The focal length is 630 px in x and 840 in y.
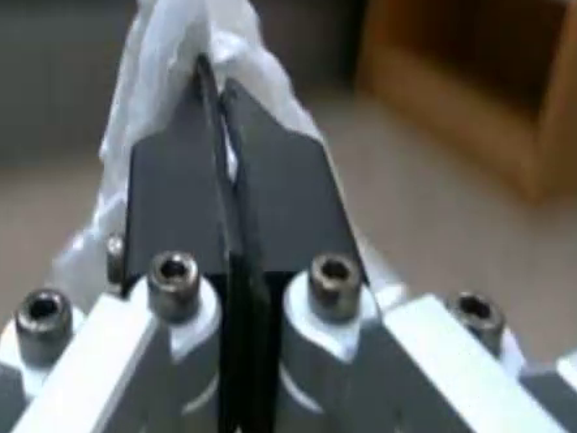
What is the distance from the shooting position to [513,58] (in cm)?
128.4

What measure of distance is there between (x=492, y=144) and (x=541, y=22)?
282 millimetres

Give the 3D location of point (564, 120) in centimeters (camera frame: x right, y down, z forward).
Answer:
(37.6, -10.3, 96.2)

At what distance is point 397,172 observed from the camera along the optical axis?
1017 mm

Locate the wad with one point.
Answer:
[185, 5]

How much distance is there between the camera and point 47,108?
2.629 feet

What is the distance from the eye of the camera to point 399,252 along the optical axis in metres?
0.848

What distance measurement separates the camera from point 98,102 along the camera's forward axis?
857mm

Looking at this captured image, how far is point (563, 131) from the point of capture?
38.10 inches

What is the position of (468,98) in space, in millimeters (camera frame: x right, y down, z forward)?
(294, -152, 1131)

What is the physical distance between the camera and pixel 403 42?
125.2cm

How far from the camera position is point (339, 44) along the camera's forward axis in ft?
3.933

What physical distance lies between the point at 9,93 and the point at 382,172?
1.815 feet
